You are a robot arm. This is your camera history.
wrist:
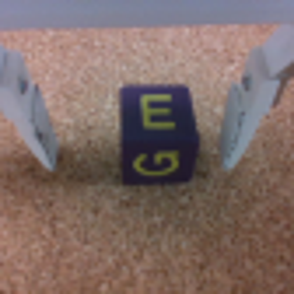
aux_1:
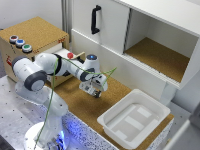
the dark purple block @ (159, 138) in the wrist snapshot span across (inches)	1
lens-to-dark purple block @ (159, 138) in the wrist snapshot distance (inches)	6
